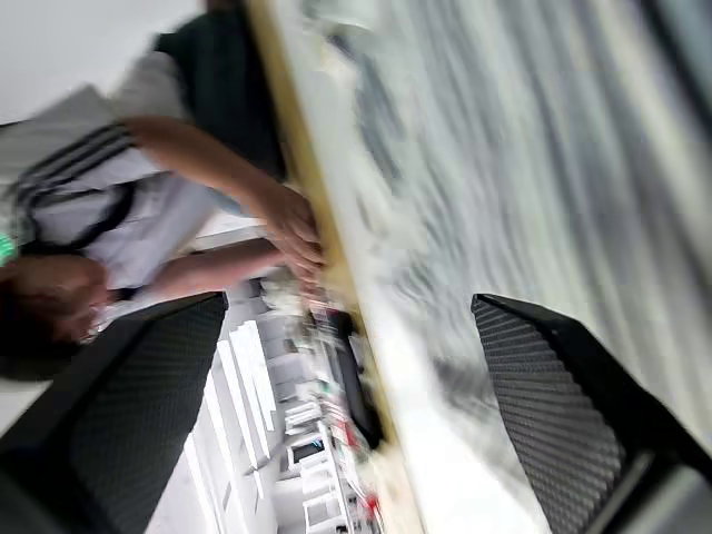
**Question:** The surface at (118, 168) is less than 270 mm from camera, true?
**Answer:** nope

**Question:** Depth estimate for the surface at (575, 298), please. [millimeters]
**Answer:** ~107 mm

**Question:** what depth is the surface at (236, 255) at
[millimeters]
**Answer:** ~866 mm

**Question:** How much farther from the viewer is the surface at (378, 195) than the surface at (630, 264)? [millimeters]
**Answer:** ~154 mm

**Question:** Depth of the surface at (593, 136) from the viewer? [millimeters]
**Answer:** ~88 mm

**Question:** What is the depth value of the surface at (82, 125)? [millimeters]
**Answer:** ~577 mm

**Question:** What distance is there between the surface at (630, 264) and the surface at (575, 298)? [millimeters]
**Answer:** ~23 mm

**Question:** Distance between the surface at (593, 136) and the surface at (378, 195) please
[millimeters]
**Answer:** ~161 mm

